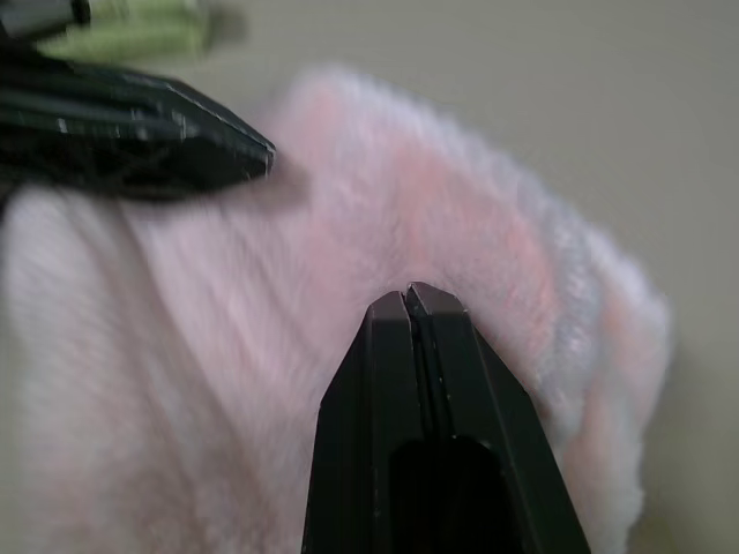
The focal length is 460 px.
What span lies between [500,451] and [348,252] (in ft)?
0.20

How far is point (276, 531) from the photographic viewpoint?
70mm

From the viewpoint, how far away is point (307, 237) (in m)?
0.11

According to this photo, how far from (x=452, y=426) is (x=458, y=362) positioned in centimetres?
1.1

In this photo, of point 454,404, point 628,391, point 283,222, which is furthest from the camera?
point 283,222

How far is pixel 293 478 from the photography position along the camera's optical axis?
0.07 meters

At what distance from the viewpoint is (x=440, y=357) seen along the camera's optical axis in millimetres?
69

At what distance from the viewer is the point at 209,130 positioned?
116 millimetres

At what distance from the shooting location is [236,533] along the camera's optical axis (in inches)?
2.78

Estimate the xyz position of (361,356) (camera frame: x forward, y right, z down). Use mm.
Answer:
(73, 0, 13)

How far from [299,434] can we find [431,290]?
3.5 cm

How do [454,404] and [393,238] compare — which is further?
[393,238]

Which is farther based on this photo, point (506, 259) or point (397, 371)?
point (506, 259)

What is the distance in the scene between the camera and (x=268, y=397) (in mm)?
88

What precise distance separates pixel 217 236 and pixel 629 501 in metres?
0.10

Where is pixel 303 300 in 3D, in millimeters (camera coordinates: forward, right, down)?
(103, -14, 6)

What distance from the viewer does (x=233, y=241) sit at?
116 millimetres

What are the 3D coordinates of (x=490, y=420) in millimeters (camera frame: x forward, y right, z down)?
(62, 17, 20)

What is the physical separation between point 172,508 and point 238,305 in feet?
0.14

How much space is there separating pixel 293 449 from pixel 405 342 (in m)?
0.03

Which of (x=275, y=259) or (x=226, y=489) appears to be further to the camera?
(x=275, y=259)

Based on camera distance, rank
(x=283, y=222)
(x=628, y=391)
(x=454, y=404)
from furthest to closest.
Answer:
(x=283, y=222)
(x=628, y=391)
(x=454, y=404)

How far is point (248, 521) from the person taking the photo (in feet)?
0.23
